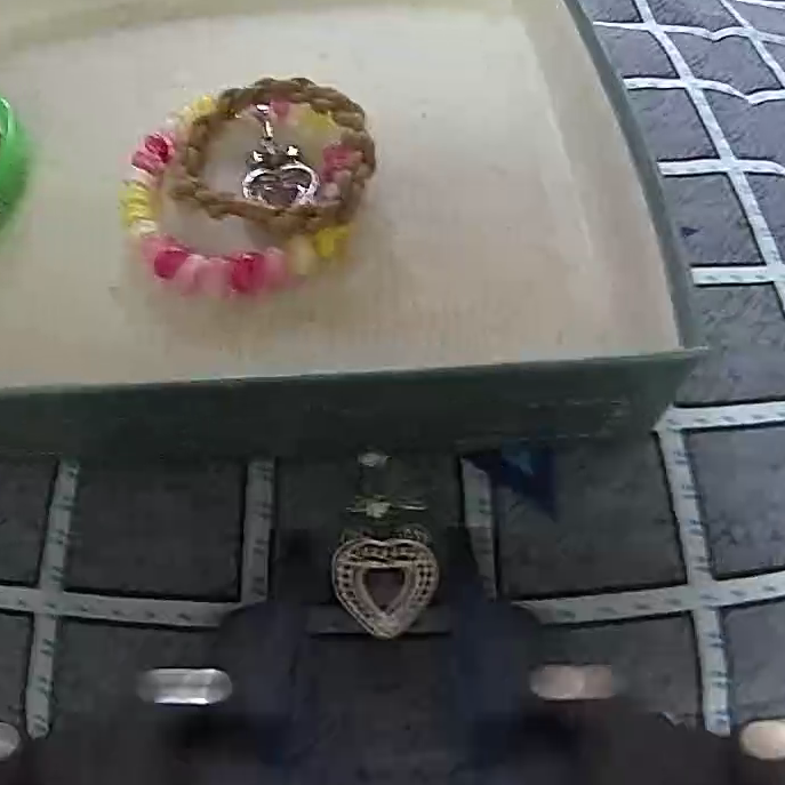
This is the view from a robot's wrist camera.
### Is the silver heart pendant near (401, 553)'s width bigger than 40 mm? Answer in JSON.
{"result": false}

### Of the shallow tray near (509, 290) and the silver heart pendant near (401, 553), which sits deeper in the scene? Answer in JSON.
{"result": "shallow tray"}

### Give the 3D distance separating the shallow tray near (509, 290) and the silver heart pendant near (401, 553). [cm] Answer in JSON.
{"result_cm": 6.6}

